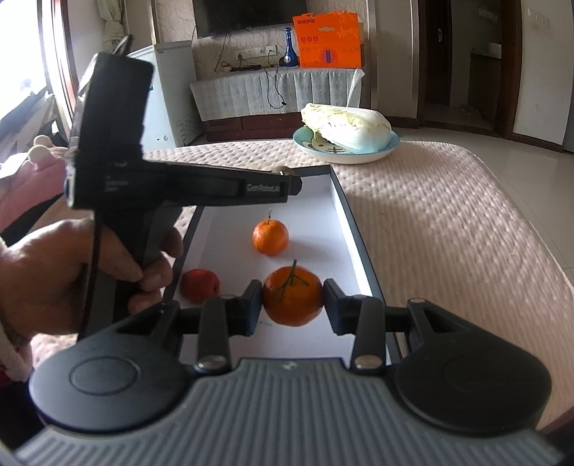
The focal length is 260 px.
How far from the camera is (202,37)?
1.747 metres

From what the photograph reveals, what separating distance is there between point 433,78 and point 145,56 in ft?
9.912

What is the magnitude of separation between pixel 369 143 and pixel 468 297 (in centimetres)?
29.9

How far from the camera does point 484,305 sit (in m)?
0.198

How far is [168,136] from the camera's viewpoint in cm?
174.2

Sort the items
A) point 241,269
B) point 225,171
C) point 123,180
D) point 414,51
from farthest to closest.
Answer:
1. point 414,51
2. point 241,269
3. point 225,171
4. point 123,180

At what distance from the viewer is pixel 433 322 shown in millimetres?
76

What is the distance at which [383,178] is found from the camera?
402 mm

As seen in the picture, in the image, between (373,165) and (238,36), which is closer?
(373,165)

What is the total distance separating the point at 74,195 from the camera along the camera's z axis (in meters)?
0.091

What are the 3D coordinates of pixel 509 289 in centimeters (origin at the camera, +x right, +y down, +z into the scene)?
(23.0, 7.3, 20.2)

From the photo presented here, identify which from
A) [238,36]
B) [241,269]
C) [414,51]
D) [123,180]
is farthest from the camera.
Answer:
[238,36]

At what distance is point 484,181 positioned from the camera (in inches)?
14.59

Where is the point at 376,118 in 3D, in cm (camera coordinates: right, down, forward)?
(14.4, -17.3, 41.4)

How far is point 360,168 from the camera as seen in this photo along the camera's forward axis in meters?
0.431

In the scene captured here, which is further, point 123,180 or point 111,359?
point 123,180

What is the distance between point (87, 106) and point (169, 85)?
1.924 m

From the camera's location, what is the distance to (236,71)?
1.895m

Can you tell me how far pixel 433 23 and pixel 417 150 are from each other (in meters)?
3.101

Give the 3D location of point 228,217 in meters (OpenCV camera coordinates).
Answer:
(-0.082, -0.003, 0.345)

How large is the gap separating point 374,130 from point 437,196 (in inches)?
6.02

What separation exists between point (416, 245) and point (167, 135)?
1.915 meters

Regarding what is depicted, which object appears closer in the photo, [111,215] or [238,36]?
[111,215]
